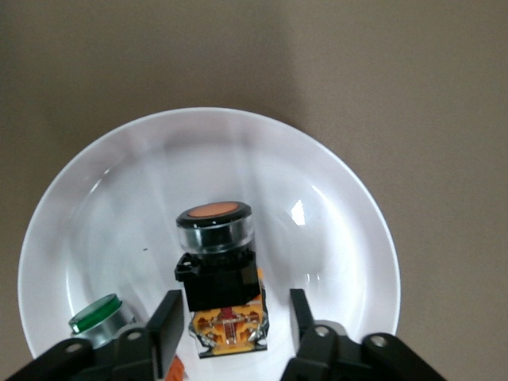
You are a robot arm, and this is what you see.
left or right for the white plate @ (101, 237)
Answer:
Left.
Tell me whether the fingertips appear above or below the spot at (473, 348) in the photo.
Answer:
Above.
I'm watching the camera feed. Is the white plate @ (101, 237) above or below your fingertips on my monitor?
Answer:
Above.
